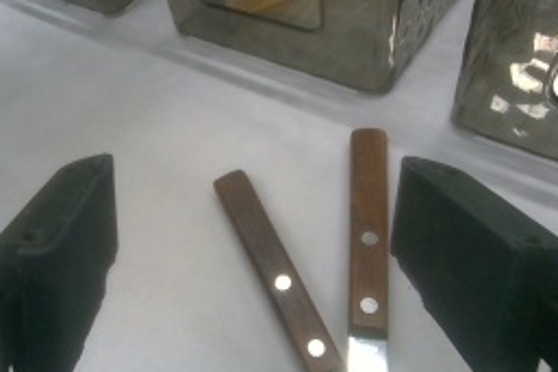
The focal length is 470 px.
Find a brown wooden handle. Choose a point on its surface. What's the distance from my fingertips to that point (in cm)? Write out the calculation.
Where the fingertips would meet: pixel (249, 182), depth ≈ 11.2 cm
Brown wooden handle: pixel (313, 344), depth ≈ 16.2 cm
Forward = object depth − fingertip depth = 16.2 − 11.2 = 5.0 cm
Right of the fingertips ≈ 2.6 cm
Down from the fingertips ≈ 5.9 cm
Total distance = √(forward² + right² + down²) = √(5.0² + 2.6² + 5.9²) = 8.2 cm
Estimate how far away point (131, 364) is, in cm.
17.9
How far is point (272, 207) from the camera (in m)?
0.21
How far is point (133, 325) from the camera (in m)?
0.19
